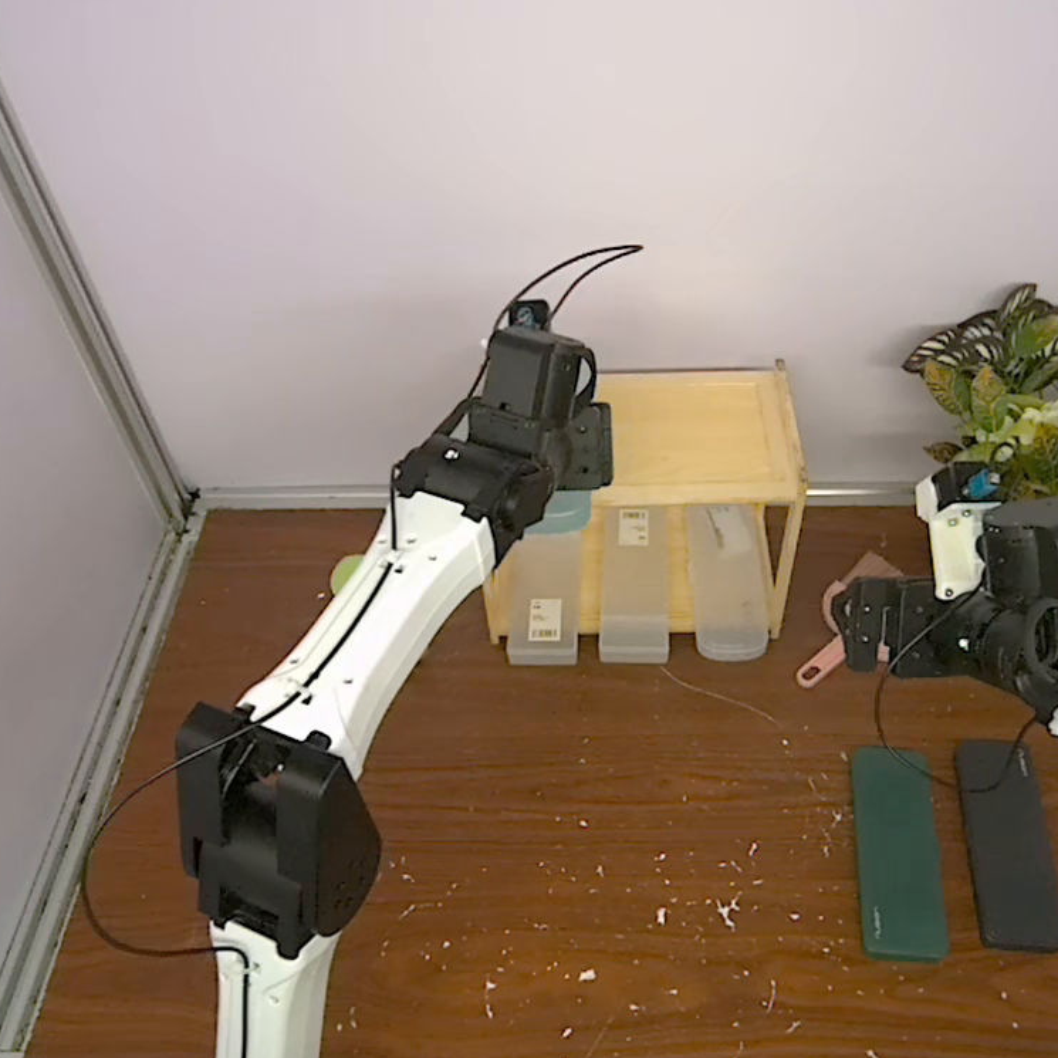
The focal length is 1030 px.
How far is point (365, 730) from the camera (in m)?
0.56
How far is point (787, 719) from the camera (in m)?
1.04
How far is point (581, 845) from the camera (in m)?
0.96
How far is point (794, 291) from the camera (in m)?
1.03
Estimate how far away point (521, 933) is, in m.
0.90
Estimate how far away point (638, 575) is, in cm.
112.0
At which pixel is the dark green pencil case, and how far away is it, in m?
(898, 844), 0.947 m
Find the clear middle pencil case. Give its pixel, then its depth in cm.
(634, 544), 113.4 cm
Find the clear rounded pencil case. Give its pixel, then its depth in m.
(727, 546), 1.146 m
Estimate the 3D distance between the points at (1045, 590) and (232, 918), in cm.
49.5
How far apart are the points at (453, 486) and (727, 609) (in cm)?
49.8
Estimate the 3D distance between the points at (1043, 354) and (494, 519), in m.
0.67
